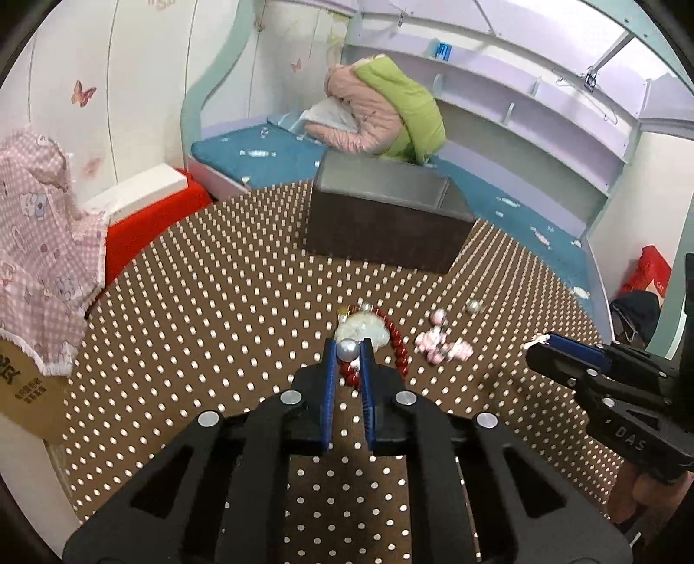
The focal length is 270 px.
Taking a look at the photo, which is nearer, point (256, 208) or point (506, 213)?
point (256, 208)

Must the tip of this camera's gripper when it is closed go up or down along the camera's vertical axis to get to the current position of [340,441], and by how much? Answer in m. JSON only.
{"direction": "down", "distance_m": 0.060}

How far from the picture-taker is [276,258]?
230mm

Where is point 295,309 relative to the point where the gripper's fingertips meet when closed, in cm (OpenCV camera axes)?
(-3.9, -1.3, 6.6)

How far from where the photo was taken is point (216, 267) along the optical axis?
210 mm

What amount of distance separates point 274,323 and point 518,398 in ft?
0.665

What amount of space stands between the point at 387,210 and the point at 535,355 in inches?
6.09

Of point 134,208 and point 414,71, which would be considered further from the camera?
point 414,71

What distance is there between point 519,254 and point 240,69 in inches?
59.19

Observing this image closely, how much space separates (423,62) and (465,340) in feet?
5.652

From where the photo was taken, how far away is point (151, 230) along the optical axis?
0.847m

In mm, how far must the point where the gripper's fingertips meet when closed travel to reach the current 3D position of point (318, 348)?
52

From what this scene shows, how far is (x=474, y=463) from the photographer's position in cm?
5.2

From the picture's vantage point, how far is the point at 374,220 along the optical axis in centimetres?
21.4

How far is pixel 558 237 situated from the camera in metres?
1.097

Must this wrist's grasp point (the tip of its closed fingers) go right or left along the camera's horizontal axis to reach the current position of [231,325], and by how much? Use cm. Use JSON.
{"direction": "left", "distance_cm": 8.2}

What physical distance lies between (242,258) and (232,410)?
0.133m

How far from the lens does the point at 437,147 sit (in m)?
1.218

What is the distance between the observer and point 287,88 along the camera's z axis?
4.295 feet

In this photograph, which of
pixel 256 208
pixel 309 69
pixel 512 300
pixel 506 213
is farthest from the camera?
pixel 309 69

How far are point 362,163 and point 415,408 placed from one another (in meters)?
0.251

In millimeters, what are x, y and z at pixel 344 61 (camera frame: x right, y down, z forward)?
(-24, -1567, 1436)

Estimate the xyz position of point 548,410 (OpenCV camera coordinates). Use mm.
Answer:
(174, 113, 161)

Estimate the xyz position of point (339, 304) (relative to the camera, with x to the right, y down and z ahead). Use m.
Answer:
(-0.006, 0.019, 0.208)

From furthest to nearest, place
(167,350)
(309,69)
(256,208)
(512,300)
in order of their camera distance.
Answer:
(309,69)
(256,208)
(512,300)
(167,350)

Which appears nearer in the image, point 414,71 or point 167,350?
point 167,350

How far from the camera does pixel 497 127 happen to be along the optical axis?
117.9cm
